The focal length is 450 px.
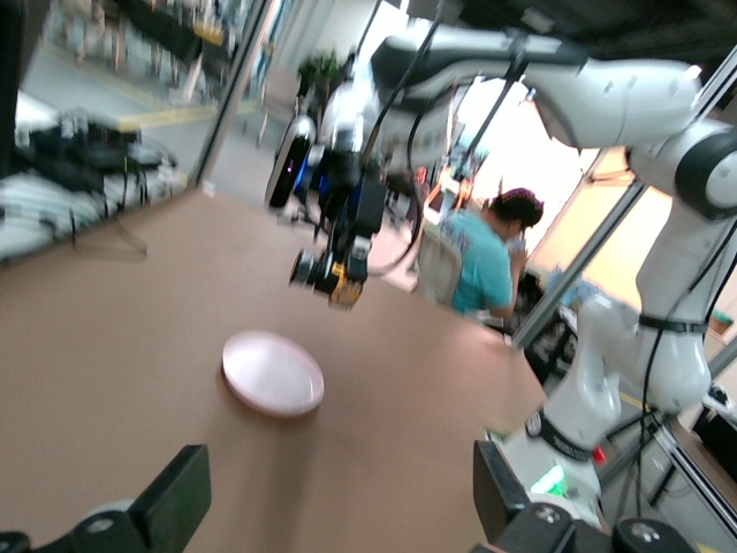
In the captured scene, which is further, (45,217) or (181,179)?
(181,179)

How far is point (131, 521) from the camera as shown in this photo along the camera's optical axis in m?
0.107

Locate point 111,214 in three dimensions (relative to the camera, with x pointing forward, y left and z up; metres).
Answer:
(0.990, 0.583, 0.149)

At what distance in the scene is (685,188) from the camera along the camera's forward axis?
1.876 feet

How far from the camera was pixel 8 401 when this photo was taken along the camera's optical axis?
522 millimetres

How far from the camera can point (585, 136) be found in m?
0.549

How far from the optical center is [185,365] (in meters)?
0.709

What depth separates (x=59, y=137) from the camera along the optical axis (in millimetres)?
1066

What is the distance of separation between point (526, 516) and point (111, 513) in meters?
0.101

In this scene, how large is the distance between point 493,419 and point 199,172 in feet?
3.576

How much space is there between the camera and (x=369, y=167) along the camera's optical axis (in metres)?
0.545

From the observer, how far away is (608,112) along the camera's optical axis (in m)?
0.533

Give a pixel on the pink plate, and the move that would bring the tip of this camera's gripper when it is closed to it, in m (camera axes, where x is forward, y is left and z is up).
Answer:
[273,373], offset (0.611, 0.161, -0.098)

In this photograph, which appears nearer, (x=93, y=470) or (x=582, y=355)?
(x=93, y=470)

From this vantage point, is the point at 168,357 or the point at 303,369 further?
the point at 303,369

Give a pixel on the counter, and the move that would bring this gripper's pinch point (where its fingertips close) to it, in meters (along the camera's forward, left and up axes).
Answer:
[116,324], offset (0.546, 0.399, -0.006)

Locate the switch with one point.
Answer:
[328,280]

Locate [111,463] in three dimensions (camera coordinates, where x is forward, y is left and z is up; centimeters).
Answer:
(51.7, 30.5, -21.3)

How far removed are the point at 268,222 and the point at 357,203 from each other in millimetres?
933

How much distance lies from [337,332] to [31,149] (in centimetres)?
82.0
